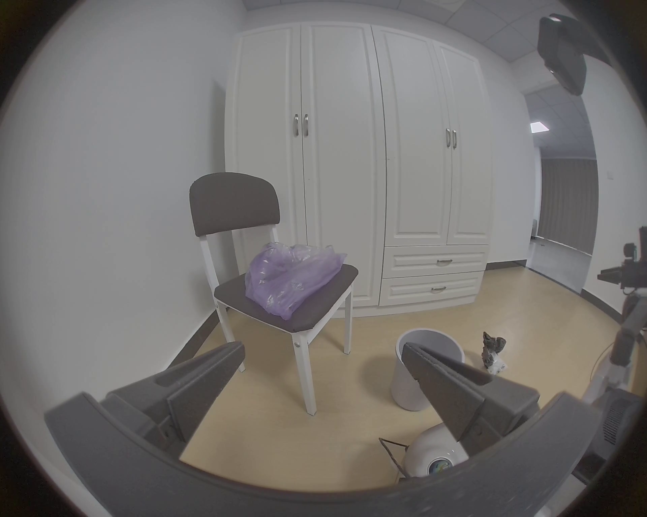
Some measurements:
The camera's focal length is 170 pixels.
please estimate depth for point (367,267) 92.0 cm
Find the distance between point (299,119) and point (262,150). 22.7 cm
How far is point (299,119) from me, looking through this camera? 68.0 cm
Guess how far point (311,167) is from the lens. 75.8 cm
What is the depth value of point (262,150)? 72.5 cm
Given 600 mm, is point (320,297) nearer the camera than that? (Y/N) Y
